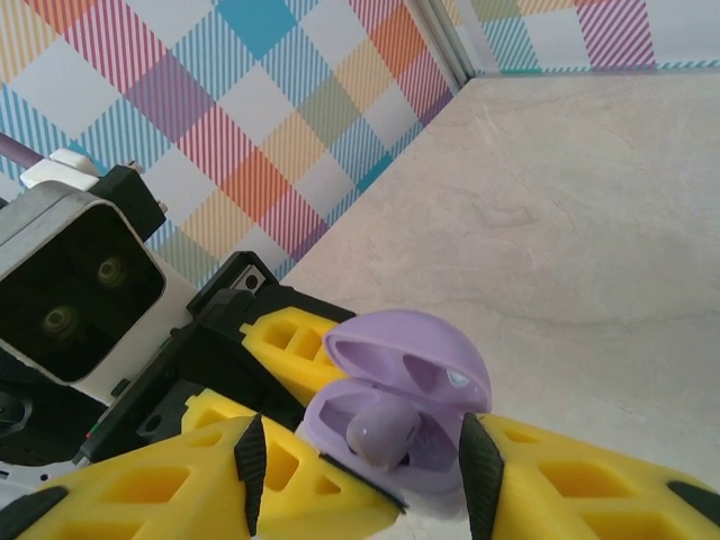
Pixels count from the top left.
Where along the depth axis is the spot at pixel (405,272), counting from the camera in millimetres? Just the number.
560

How far is the spot at pixel (629,150) from the spot at pixel (566,241) in millimetres? Just the number.
132

Looking at this photo, is the spot at pixel (430,347) or the spot at pixel (629,150) farther from where the picture was taken?
spot at pixel (629,150)

the spot at pixel (365,340) or the spot at pixel (224,380) nearer to camera
spot at pixel (365,340)

